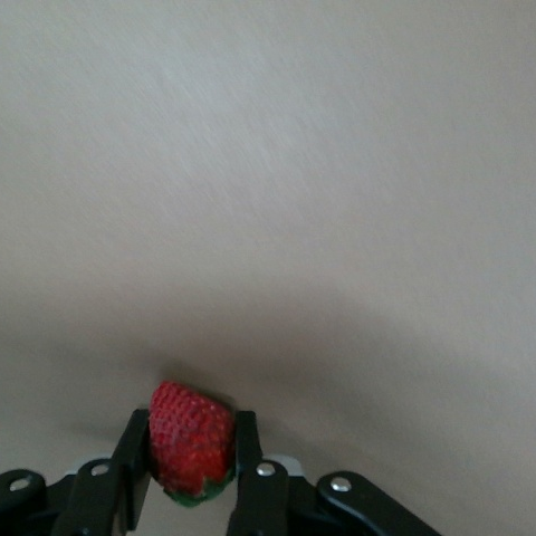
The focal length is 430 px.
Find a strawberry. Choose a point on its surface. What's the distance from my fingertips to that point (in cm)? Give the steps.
Where the fingertips would meet: at (193, 436), depth ≈ 16.4 cm
Strawberry: at (190, 424), depth ≈ 13.4 cm
Ahead = object depth - fingertip depth = 13.4 - 16.4 = -3.0 cm
Right of the fingertips ≈ 0.1 cm
Down from the fingertips ≈ -1.5 cm
Total distance = √(ahead² + right² + down²) = √((-3.0)² + 0.1² + (-1.5)²) = 3.4 cm
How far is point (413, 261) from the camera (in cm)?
15.1
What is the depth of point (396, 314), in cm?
15.3
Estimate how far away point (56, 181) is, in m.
0.158
